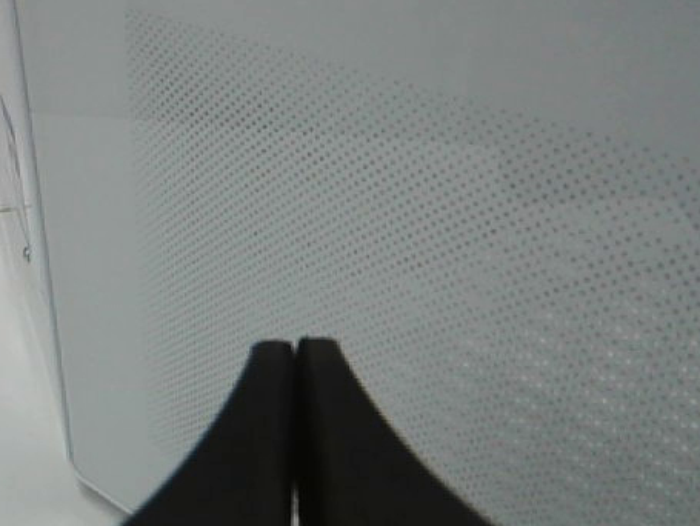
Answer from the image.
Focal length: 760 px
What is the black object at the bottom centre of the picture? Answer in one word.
Gripper

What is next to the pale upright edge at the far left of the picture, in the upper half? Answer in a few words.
A thin wire or cord

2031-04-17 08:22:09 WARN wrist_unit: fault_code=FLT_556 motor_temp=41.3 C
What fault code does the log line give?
The log line gives the fault code FLT_556.

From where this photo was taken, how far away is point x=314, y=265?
191 mm

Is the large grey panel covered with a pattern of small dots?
Yes, the grey panel has many small dots in a regular pattern.

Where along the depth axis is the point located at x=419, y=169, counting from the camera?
168 mm

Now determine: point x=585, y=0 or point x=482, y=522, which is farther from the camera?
Point x=585, y=0

